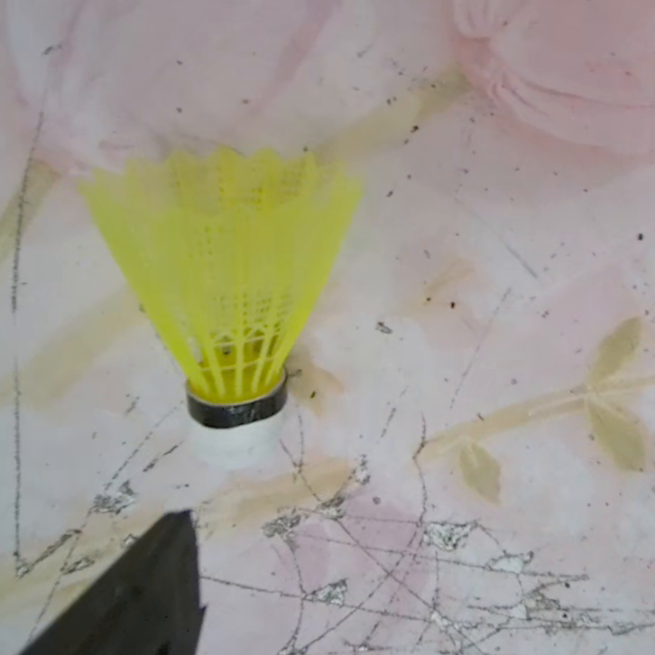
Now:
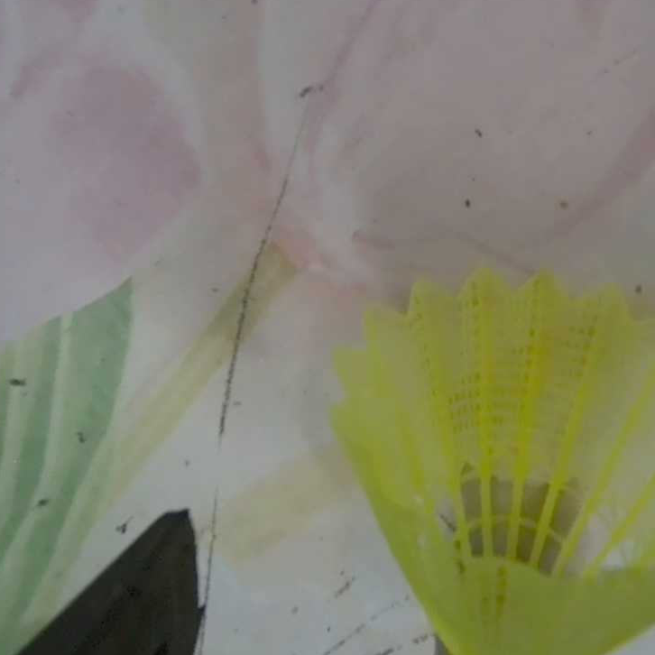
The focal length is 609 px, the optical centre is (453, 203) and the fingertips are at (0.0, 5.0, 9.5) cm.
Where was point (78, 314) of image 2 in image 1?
out of view
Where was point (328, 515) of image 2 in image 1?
[110, 353]
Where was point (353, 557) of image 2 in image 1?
[134, 380]
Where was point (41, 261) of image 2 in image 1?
out of view
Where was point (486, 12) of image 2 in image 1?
out of view
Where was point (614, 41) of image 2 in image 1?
out of view
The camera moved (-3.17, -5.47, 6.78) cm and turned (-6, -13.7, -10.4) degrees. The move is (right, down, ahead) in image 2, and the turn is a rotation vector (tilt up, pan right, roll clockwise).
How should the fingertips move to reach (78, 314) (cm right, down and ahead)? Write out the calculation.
In image 1: out of view, so can't triangulate
Estimated depth ~ 12.4 cm
Right of the camera ~ -7.7 cm
Down from the camera ~ 2.1 cm
From the fingertips = (right, down, depth) - fingertips = (-7.7, 2.1, 12.4) - (0.0, 5.0, 9.5) = (-7.7, -2.9, 2.9) cm
Between the fingers? no
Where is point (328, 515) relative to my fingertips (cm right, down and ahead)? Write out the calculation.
In image 1: (110, 353)
Lens distortion: small
Corrected for the turn = (110, 353) rotated by (6, 13.7, 10.4) degrees = (272, 231)
Shift in y = 231 - 515 = -284 px
Pixels from centre = 231 - 203 = 28 px
Depth = (focal length * move down - pixels from centre * move ahead) / shift = (609 * (-5.47) - 28 * 6.78) / (-284) = (-3331.23 - 189.84) / (-284) = -3521.07 / (-284) = 12.4 cm
Right of the camera ~ -2.5 cm
Down from the camera ~ 6.0 cm
From the fingertips = (right, down, depth) - fingertips = (-2.5, 6.0, 12.4) - (0.0, 5.0, 9.5) = (-2.5, 1.0, 2.9) cm
Between the fingers? no
